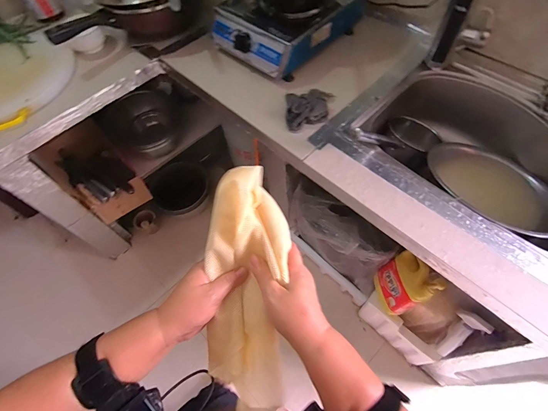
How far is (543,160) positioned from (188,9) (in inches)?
41.79

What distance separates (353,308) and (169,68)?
1138 millimetres

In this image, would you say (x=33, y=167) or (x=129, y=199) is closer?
(x=33, y=167)

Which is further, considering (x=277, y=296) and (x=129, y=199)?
(x=129, y=199)

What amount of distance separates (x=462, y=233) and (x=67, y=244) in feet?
5.640

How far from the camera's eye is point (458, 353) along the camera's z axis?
0.890 m

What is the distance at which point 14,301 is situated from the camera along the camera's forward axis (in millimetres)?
1608

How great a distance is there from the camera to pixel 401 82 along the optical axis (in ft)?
2.617

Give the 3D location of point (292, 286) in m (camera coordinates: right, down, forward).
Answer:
(0.021, 0.088, 0.324)

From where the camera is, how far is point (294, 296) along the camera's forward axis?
12.53 inches

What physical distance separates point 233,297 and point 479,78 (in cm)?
86.2

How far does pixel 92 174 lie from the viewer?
1280 mm

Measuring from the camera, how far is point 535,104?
0.730 m

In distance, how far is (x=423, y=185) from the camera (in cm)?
63.9

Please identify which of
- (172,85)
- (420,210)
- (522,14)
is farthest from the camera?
(172,85)

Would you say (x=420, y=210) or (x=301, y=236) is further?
(x=301, y=236)

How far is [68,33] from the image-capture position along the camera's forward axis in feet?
2.775

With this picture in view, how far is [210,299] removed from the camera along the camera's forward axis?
0.336m

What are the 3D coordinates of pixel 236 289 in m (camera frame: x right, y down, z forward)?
(-0.045, 0.102, 0.363)

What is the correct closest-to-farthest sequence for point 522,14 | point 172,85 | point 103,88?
point 522,14 → point 103,88 → point 172,85

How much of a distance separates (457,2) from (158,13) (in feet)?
2.596

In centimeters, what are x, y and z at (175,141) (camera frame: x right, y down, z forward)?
(-40.6, -26.4, 123.2)

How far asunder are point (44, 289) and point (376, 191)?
5.962ft
